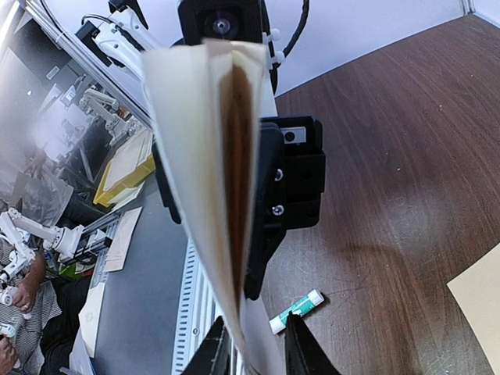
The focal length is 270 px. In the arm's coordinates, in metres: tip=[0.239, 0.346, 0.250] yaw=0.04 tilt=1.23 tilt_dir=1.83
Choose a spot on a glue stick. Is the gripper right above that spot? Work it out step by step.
Glue stick: pixel (313, 298)
Going straight down, the gripper lands at: (367, 355)
Gap right in the image ≈ -0.053 m
Gap up in the image ≈ 0.083 m
Image right, in the arm's axes = (cos(yaw), sin(yaw)) = (cos(0.04), sin(0.04)) = (0.999, 0.040)
Image up, in the arm's axes = (-sin(yaw), cos(yaw)) = (-0.040, 0.999)
Move = gap right × image right + gap up × image up = -0.053 × (0.999, 0.040) + 0.083 × (-0.040, 0.999) = (-0.056, 0.081) m
Goal = tip + move = (0.239, 0.346) + (-0.056, 0.081) = (0.183, 0.427) m
Length of the move = √((-0.056)² + 0.081²) = 0.098 m
Lined up (within 0.02 m)? 0.098 ≥ 0.02, so no
